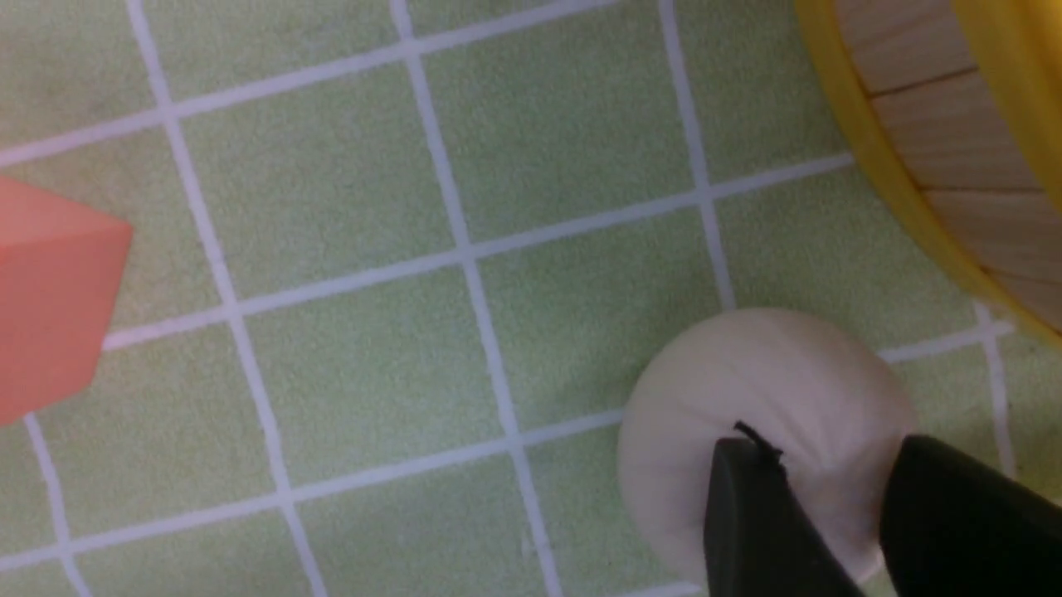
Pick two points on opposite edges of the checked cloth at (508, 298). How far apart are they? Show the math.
Real size ≈ 17.1 cm
Opposite edges: (116, 298), (971, 298)
Apparent size = 971 - 116 = 855 px
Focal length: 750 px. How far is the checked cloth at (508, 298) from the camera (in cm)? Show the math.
Distance = focal length · real size / apparent size = 750 · 17.1 / 855 = 15.0 cm
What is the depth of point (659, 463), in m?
0.127
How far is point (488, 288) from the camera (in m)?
0.151
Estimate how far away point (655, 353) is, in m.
0.152
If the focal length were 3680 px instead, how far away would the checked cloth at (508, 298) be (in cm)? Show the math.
Distance = focal length · real size / apparent size = 3680 · 17.1 / 855 = 73.6 cm
